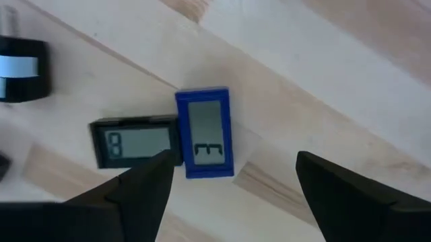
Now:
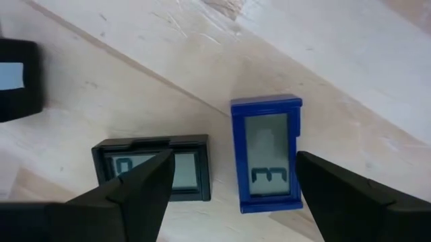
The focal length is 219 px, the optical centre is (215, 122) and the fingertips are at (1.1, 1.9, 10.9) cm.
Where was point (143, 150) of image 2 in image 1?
[129, 125]
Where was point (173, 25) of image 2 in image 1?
[152, 26]
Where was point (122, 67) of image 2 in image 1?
[111, 61]
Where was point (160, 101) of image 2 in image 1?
[142, 87]
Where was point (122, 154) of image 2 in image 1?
[112, 129]
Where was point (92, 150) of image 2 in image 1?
[88, 125]
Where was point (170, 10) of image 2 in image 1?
[149, 14]
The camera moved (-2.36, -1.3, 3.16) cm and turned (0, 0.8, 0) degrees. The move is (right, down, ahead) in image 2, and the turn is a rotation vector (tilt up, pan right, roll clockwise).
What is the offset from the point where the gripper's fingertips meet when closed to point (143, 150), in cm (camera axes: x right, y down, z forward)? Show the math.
In image 1: (129, 125)
Lens distortion: small
Corrected for the turn = (129, 125) rotated by (0, -0.8, 0) degrees = (125, 125)
Parallax in y = 125 - 150 = -25 px
Pixels from centre = 125 - 122 = 3 px
Depth = (focal length · move down - pixels from centre · move ahead) / parallax = (219 · (-1.3) - 3 · 3.16) / (-25) = (-284.7 - 9.48) / (-25) = -294.18 / (-25) = 11.8 cm
Right of the camera = (x - centre x) · depth / focal length = (143 - 215) · 11.8 / 219 = -3.9 cm
Down from the camera = (y - centre y) · depth / focal length = (150 - 122) · 11.8 / 219 = 1.5 cm
From the fingertips = (right, down, depth) - fingertips = (-3.9, 1.5, 11.8) - (1.1, 1.9, 10.9) = (-5.0, -0.4, 0.9) cm
Between the fingers? maybe
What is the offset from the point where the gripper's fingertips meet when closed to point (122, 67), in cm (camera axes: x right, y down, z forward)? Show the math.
In image 1: (111, 61)
Lens distortion: small
Corrected for the turn = (111, 61) rotated by (0, -0.8, 0) degrees = (107, 61)
Parallax in x = 107 - 122 = -15 px
Pixels from centre = 107 - 215 = -108 px
Depth = (focal length · move right - pixels from centre · move ahead) / parallax = (219 · (-2.36) - (-108) · 3.16) / (-15) = (-516.84 - (-341.28)) / (-15) = -175.56 / (-15) = 11.7 cm
Right of the camera = (x - centre x) · depth / focal length = (122 - 215) · 11.7 / 219 = -5.0 cm
Down from the camera = (y - centre y) · depth / focal length = (67 - 122) · 11.7 / 219 = -2.9 cm
From the fingertips = (right, down, depth) - fingertips = (-5.0, -2.9, 11.7) - (1.1, 1.9, 10.9) = (-6.1, -4.8, 0.8) cm
Between the fingers? no
